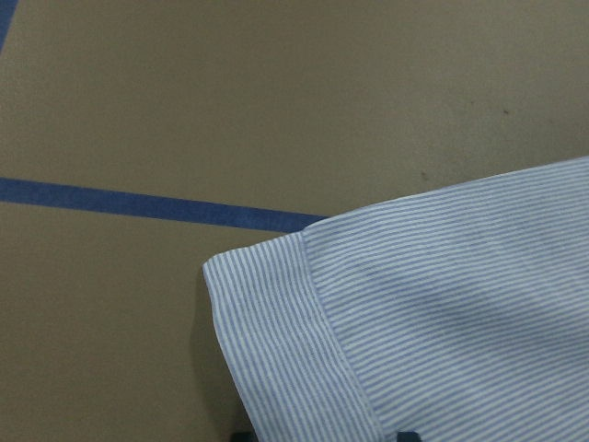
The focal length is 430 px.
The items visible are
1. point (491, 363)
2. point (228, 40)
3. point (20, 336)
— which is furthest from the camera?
point (228, 40)

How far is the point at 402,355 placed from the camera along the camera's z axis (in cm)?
17.3

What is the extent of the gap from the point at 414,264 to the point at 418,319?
2.4 cm

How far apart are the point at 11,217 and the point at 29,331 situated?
0.147 ft

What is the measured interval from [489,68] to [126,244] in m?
0.217

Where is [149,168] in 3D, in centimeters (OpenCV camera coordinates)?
(-6.2, -2.3, 18.3)

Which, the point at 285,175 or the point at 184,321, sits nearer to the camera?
the point at 184,321

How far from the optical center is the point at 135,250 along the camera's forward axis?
17.1 cm

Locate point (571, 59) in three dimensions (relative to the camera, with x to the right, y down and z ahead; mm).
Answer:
(171, -102, 263)

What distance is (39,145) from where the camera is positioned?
17.7 centimetres

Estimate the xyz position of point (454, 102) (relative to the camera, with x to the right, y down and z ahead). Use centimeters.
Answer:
(8.6, -6.5, 23.1)

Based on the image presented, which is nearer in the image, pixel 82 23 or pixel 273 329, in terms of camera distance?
pixel 273 329

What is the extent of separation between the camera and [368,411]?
0.162m

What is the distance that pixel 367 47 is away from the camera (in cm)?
23.1

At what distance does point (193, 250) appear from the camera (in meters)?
0.176

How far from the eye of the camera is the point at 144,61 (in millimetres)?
200

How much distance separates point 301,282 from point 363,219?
4.1 cm

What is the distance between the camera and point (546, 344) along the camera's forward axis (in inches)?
7.55

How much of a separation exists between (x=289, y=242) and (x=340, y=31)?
4.97 inches

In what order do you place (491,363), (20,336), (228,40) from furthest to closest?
(228,40) → (491,363) → (20,336)

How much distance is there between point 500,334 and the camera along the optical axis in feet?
0.616

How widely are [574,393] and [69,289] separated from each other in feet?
0.707

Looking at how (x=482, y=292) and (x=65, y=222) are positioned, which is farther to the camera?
(x=482, y=292)
